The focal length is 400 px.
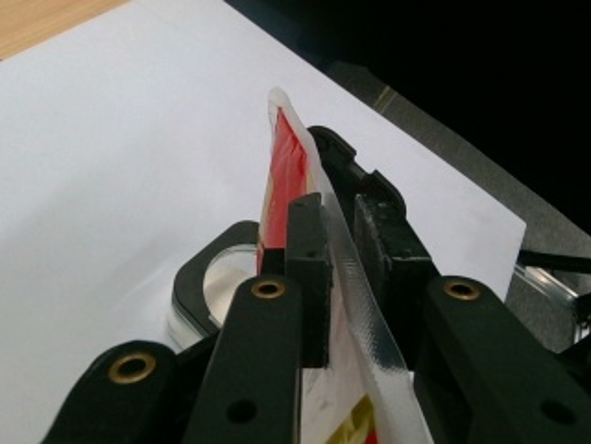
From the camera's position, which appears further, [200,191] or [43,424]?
[200,191]

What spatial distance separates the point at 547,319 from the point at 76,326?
141.8cm

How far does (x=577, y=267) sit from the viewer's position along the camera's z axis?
47.87 inches

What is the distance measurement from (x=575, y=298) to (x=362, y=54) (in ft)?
3.424

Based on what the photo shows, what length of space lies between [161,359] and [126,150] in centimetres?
31.8

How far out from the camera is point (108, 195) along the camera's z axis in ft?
1.045

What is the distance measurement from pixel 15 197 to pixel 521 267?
4.579 ft

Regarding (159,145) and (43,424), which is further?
(159,145)

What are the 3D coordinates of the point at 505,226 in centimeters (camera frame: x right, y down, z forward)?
(23.4, 0.5, 44.3)

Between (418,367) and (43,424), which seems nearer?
(418,367)

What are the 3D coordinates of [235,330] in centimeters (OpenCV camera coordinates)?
(-1.0, 1.7, 6.4)

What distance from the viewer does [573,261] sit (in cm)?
122.3

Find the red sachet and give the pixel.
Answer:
[281, 171]

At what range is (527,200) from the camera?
4.876ft

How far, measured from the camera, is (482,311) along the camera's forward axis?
0.222ft

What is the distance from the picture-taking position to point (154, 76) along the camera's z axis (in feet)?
1.272

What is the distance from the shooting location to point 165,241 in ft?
1.037

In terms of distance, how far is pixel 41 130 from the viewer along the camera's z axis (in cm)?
32.6
